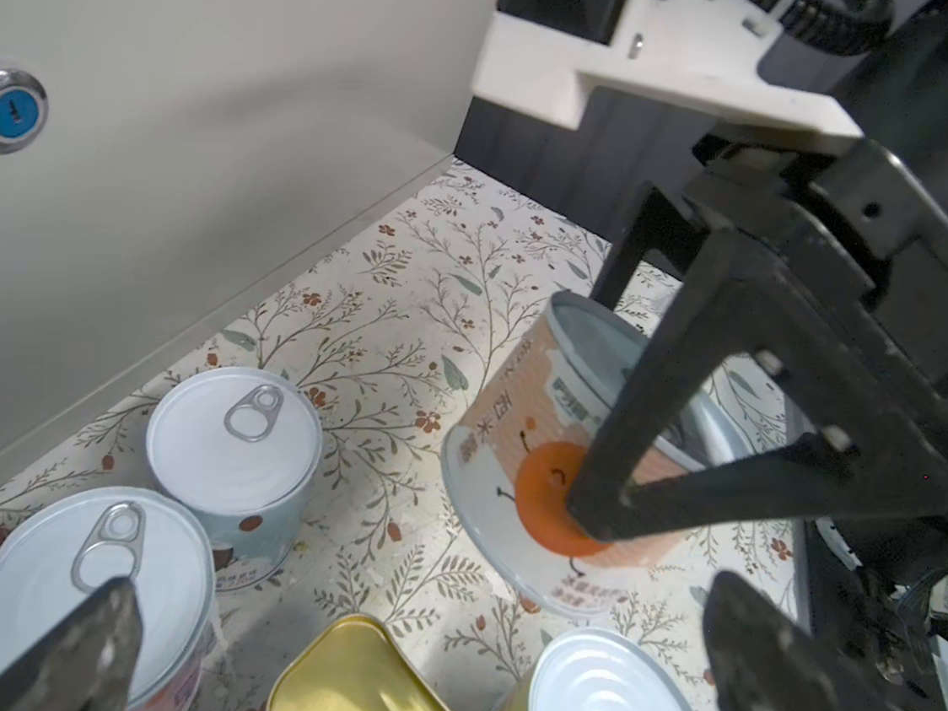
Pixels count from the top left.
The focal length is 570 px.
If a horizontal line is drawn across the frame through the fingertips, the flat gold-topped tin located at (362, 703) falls below it.
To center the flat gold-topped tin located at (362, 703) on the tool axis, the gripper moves 1.9cm to the left and 13.0cm down.
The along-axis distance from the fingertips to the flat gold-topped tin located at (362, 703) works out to 5.8cm.
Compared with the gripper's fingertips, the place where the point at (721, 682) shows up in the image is lower.
